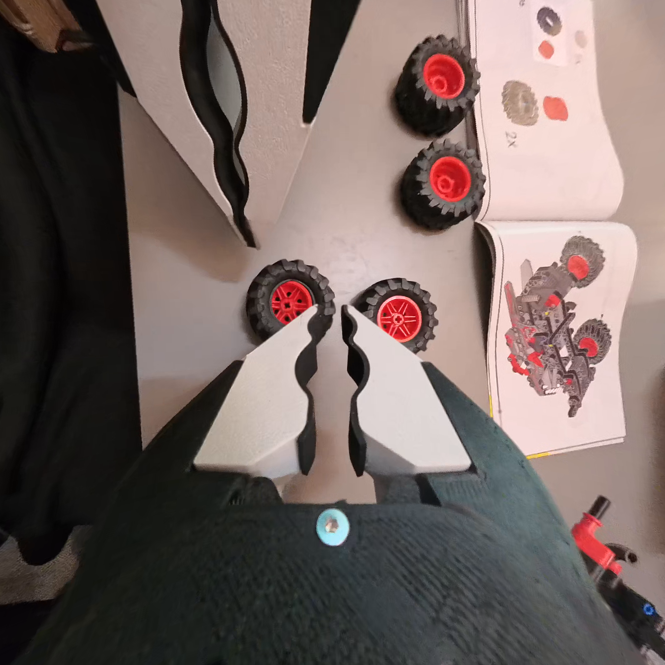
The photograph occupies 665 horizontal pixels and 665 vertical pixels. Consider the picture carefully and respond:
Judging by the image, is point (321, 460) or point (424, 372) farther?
point (321, 460)

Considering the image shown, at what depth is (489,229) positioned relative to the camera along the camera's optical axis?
0.682 feet

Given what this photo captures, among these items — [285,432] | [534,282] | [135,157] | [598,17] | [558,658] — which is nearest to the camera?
[558,658]

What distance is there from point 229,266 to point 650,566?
1.402ft

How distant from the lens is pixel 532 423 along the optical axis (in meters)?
0.225

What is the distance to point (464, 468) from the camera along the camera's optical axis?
0.208ft

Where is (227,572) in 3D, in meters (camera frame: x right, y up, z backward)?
(-0.017, -0.038, -0.044)

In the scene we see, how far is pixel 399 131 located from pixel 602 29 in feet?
0.737

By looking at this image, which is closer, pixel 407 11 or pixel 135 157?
pixel 135 157

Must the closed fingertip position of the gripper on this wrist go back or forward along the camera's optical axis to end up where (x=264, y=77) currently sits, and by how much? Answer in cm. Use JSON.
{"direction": "back", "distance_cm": 6.9}

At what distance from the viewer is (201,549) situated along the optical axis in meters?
0.047

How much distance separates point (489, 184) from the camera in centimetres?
21.1

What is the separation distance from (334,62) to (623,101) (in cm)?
33.7

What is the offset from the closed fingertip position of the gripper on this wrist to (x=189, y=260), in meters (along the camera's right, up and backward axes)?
(-0.093, 0.033, -0.029)

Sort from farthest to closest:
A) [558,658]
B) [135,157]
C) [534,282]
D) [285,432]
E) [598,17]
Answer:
[598,17]
[534,282]
[135,157]
[285,432]
[558,658]

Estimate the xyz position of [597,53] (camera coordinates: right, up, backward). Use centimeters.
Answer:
(23.3, 24.5, -24.5)

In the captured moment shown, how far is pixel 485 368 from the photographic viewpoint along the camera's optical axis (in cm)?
21.9

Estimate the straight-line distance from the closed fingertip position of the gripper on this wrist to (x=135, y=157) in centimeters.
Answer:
16.0

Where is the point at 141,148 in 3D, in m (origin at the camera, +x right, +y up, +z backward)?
(-0.122, 0.118, -0.178)

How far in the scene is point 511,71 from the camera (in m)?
0.224

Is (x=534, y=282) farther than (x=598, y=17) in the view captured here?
No

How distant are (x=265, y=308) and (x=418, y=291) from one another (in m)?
0.099

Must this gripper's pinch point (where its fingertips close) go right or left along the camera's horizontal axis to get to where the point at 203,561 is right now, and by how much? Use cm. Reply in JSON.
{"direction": "left", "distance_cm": 2.1}

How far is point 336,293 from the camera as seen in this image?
0.654ft

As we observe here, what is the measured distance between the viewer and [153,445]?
0.067m

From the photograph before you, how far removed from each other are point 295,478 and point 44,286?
0.226 m

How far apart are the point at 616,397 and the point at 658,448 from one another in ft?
0.214
